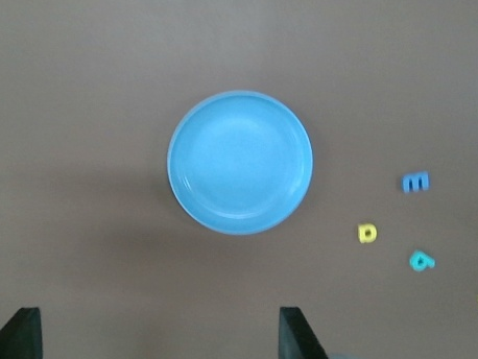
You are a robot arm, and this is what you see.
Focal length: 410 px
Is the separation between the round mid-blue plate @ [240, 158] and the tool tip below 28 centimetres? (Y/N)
N.

